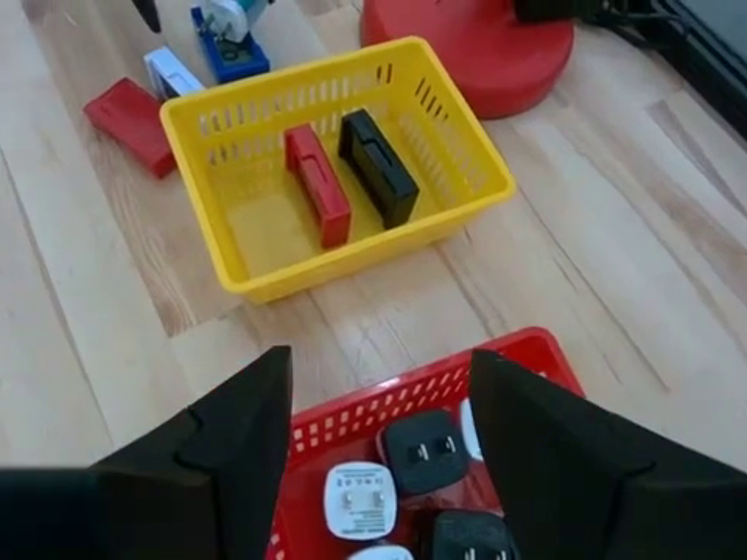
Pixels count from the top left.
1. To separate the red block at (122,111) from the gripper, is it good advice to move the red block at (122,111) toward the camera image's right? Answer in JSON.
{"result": "no"}
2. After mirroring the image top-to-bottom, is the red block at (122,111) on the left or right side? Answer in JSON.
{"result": "left"}
